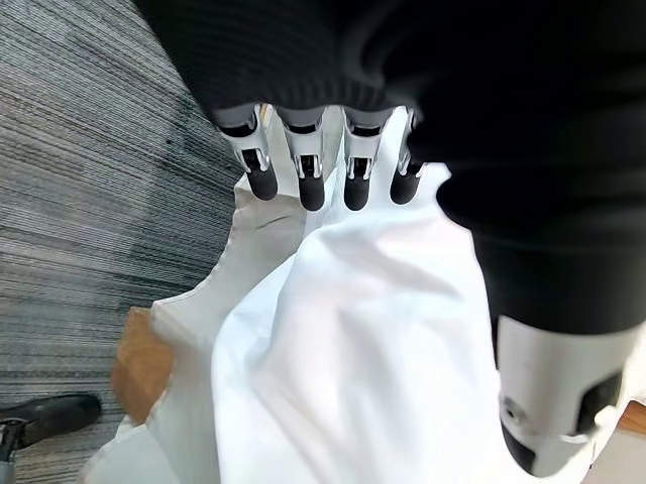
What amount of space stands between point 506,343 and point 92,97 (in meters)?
0.65

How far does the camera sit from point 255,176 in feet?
0.51

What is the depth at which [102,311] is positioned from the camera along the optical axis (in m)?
0.54

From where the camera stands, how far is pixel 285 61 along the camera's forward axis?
0.06 m

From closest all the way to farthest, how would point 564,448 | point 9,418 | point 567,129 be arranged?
point 567,129, point 564,448, point 9,418

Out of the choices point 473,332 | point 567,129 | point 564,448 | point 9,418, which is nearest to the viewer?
point 567,129

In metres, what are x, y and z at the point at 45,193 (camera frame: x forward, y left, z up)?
(0.472, 0.425, 0.100)

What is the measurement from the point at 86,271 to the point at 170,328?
0.31 metres

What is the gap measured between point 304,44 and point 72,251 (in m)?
0.60

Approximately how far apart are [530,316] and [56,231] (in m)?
0.63

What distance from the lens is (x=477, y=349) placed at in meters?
0.18

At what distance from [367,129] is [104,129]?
560mm

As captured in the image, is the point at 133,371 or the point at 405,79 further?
the point at 133,371

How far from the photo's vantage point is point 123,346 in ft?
1.77

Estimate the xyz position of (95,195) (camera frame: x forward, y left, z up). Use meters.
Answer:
(0.512, 0.378, 0.105)

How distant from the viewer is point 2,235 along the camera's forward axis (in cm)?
44.6

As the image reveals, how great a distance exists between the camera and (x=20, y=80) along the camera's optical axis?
43.8 cm

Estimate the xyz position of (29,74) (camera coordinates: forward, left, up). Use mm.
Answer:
(444, 428, 265)

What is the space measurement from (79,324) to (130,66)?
43.3 cm

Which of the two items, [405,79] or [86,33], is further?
[86,33]

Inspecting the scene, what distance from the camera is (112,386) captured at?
540 millimetres

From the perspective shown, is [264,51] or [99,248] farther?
[99,248]

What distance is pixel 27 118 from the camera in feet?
1.47
